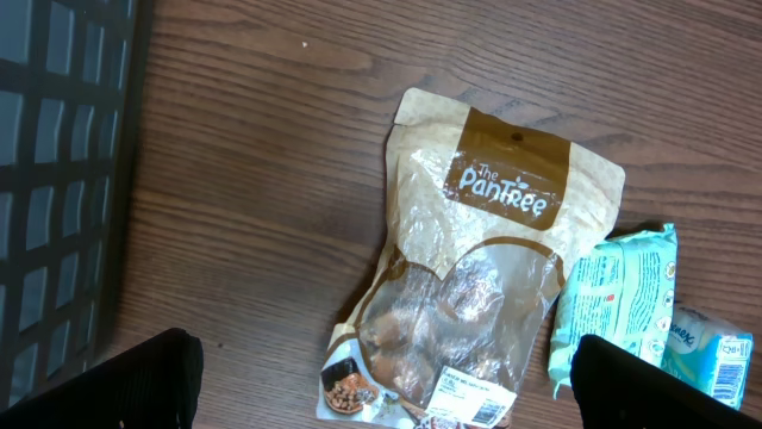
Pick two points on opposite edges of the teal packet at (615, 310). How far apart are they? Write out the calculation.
Actual span ≈ 7.6 cm
Endpoints: (559, 305), (670, 316)
Span in pixels = √((670 − 559)² + (316 − 305)²) = 112 px
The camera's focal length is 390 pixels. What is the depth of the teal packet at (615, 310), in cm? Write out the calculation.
Depth = focal length × actual span / span in pixels = 390 × 7.6 / 112 = 26.5 cm
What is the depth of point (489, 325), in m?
0.24
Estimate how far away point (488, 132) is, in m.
0.24
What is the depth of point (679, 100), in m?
0.26
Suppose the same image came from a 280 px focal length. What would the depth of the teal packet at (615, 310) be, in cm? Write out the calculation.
Depth = focal length × actual span / span in pixels = 280 × 7.6 / 112 = 19.0 cm
